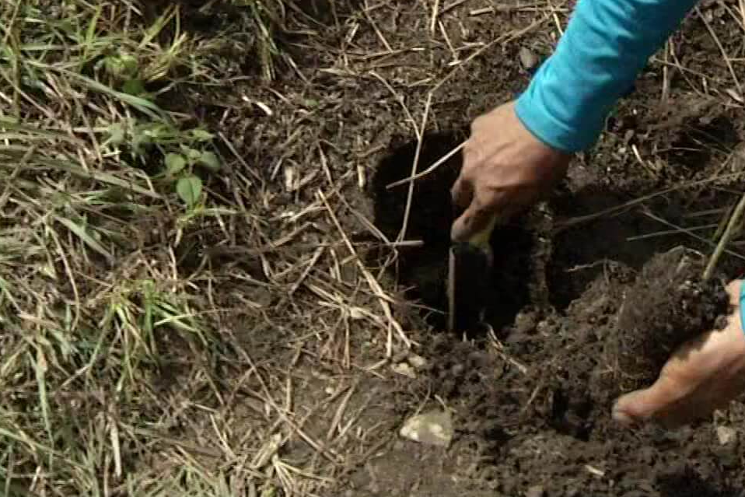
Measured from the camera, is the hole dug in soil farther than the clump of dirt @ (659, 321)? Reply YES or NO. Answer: YES
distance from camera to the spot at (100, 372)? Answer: The depth at the spot at (100, 372) is 1.76 m.
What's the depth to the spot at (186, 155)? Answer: Measured from the camera, the spot at (186, 155) is 1.86 m away.
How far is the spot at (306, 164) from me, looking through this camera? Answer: Seen from the camera, the spot at (306, 164) lies at a depth of 1.91 m.
